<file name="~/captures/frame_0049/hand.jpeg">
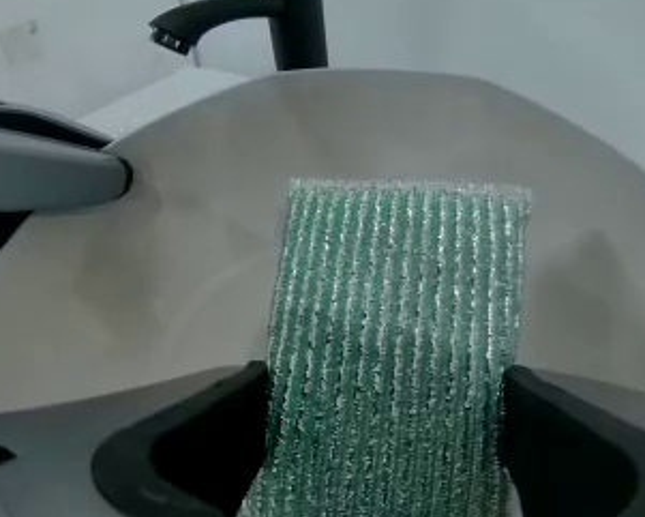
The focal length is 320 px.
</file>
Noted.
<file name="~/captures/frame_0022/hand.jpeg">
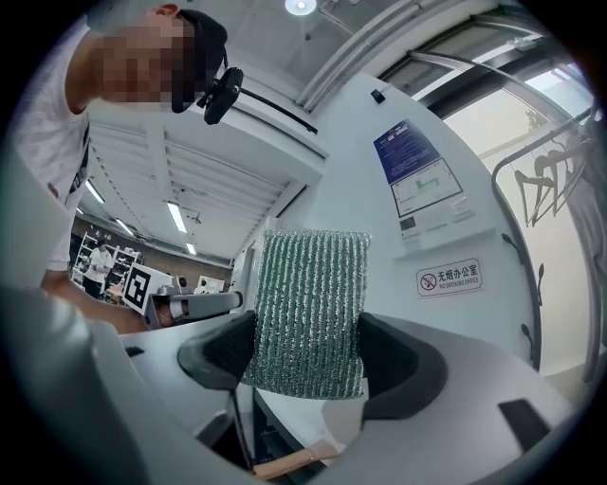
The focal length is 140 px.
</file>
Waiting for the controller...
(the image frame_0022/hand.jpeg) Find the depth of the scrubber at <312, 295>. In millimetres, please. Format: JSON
{"answer_mm": 85}
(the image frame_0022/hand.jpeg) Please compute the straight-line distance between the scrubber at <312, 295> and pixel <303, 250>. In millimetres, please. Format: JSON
{"answer_mm": 29}
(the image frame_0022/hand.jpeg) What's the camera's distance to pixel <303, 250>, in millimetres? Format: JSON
{"answer_mm": 94}
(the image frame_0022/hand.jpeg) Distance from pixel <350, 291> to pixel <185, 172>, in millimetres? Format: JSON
{"answer_mm": 2644}
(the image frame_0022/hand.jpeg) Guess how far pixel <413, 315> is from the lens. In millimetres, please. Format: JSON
{"answer_mm": 452}
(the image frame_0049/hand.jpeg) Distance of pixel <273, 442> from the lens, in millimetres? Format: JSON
{"answer_mm": 90}
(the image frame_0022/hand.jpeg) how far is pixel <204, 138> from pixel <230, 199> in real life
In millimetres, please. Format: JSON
{"answer_mm": 1248}
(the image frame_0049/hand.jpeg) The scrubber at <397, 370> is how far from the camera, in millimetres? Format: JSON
{"answer_mm": 84}
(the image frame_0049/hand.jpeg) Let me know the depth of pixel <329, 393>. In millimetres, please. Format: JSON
{"answer_mm": 88}
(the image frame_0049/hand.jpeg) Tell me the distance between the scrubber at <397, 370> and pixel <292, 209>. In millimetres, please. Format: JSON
{"answer_mm": 57}
